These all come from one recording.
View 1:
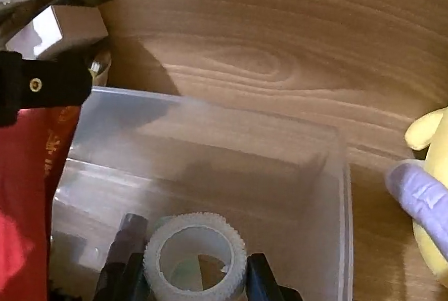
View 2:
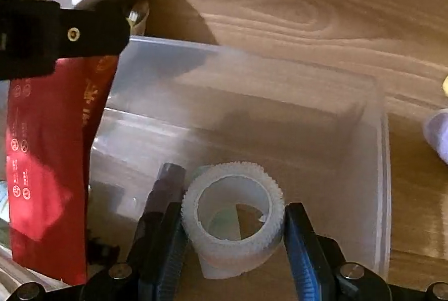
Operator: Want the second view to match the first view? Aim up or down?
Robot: up
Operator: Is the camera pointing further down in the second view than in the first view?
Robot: yes
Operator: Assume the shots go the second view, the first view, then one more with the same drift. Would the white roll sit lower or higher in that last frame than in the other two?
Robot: lower
